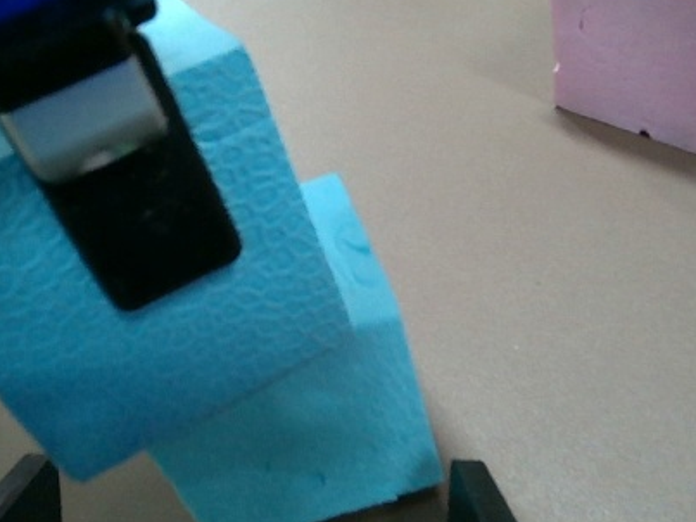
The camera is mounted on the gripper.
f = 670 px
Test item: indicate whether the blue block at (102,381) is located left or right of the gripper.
left
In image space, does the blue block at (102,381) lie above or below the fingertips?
above
